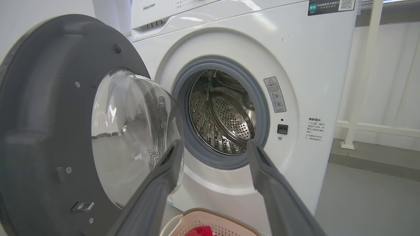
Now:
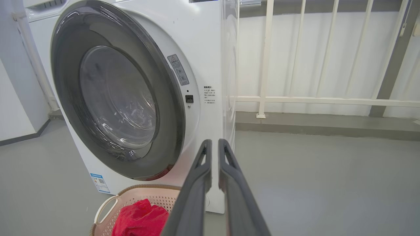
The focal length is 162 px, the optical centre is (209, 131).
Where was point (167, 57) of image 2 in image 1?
[263, 79]
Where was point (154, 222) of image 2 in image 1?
out of view
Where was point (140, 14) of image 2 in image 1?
[242, 33]
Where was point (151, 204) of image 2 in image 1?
[213, 232]
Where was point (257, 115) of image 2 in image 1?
[342, 144]
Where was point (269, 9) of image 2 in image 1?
[375, 19]
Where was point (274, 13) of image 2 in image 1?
[380, 23]
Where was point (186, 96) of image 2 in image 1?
[279, 125]
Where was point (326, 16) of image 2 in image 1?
out of view
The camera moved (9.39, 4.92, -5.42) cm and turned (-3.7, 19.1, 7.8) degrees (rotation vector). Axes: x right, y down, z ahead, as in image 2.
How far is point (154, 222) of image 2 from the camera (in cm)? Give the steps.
In image 1: out of view, so can't triangulate
Depth: about 48.8 cm
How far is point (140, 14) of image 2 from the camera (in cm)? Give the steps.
In image 1: (242, 33)
Lens distortion: small
Corrected for the turn = (242, 33) rotated by (3.7, -19.1, -7.8) degrees = (173, 18)
Disparity in x = 173 - 140 = 33 px
Pixels from centre = 173 - 209 = -36 px
Depth = (focal length * move right - pixels from centre * move ahead) / disparity = (162 * 9.39 - (-36) * (-5.42)) / 33 = (1521.18 - 195.12) / 33 = 1326.06 / 33 = 40.2 cm
